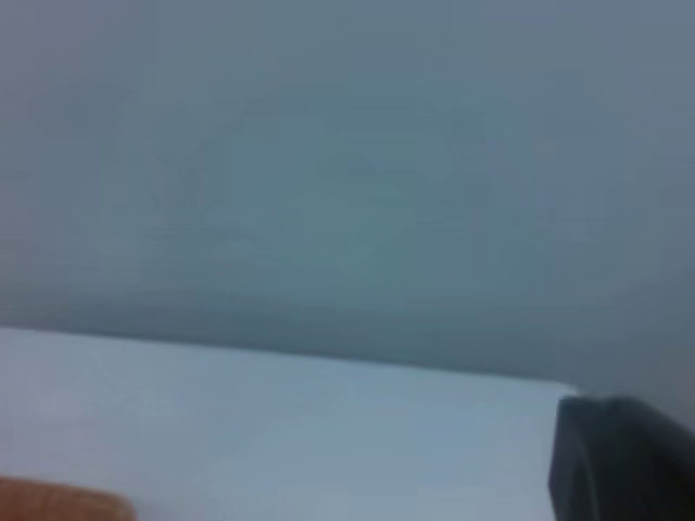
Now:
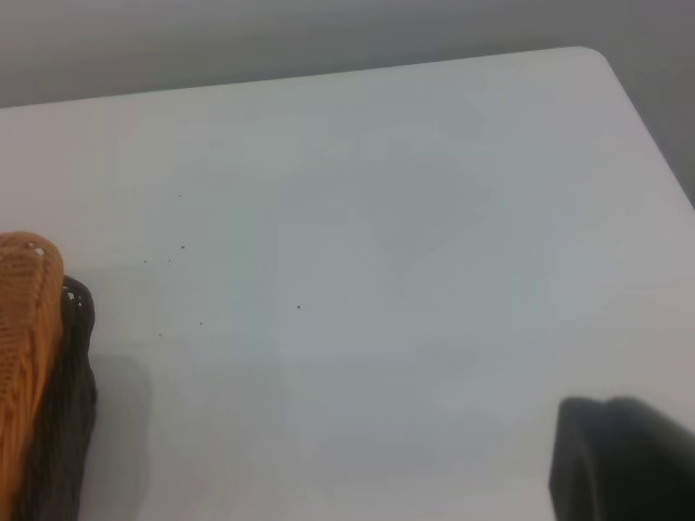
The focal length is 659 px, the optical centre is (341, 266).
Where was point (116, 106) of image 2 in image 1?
[173, 365]
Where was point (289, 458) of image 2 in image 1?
out of view
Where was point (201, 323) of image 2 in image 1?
out of view
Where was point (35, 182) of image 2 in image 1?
[97, 418]
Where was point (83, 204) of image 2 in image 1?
[127, 446]
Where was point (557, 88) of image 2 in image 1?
[507, 427]
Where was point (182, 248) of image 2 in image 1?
[191, 503]
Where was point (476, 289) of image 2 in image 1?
out of view
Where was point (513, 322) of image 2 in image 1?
out of view
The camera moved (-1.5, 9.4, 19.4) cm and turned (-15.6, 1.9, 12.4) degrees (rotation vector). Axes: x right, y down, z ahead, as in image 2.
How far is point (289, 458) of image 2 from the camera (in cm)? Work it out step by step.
Same point in image 1: out of view, so can't triangulate
Depth by eye ≈ 39.6 cm
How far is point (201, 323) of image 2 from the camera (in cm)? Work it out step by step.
Same point in image 1: out of view, so can't triangulate
Depth by eye ≈ 46.3 cm
